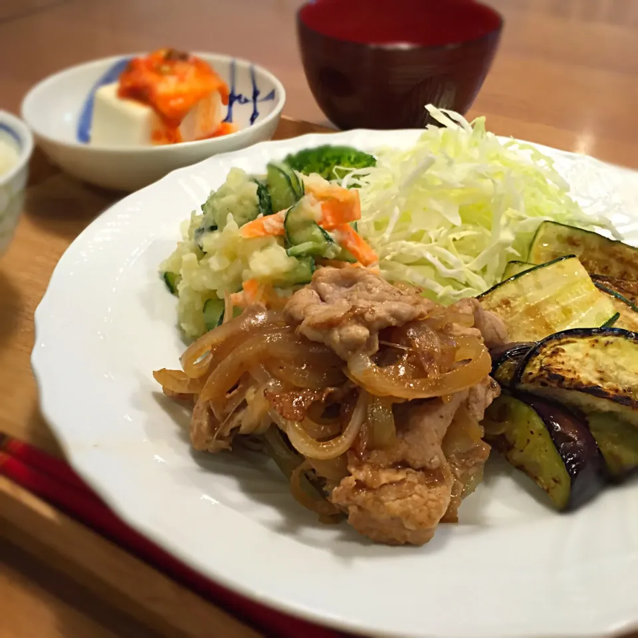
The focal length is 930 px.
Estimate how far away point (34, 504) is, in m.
0.336
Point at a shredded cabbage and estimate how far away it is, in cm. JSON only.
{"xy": [460, 207], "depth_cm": 44.9}
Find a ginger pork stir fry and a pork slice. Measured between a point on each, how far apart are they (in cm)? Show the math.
Ginger pork stir fry: at (353, 397), depth ≈ 31.2 cm
Pork slice: at (352, 309), depth ≈ 31.2 cm
Offset in the image plane ≈ 3.0 cm
Depth offset = 31.2 - 31.2 = 0.0 cm
Total distance = sqrt(offset in the image plane^2 + depth offset^2) = sqrt(3.0^2 + 0.0^2) = 3.0 cm
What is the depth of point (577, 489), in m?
0.306
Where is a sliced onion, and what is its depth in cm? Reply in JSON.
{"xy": [425, 384], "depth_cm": 30.4}
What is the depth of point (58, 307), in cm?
36.4
